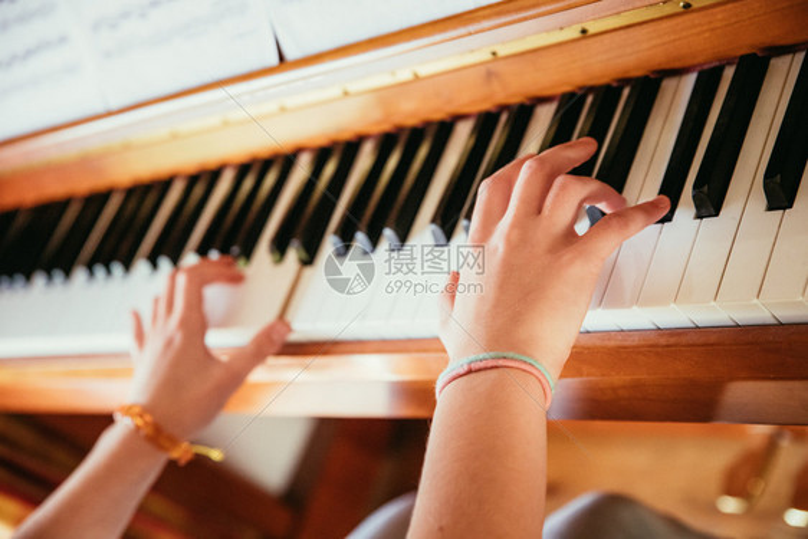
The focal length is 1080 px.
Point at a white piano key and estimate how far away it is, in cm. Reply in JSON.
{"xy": [754, 236], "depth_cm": 53.0}
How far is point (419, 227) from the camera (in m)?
0.652
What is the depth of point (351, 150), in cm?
73.5
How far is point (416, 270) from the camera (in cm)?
62.3
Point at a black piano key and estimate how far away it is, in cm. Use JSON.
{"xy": [728, 135], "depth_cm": 56.7}
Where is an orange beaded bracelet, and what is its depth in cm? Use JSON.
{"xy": [161, 436], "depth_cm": 66.4}
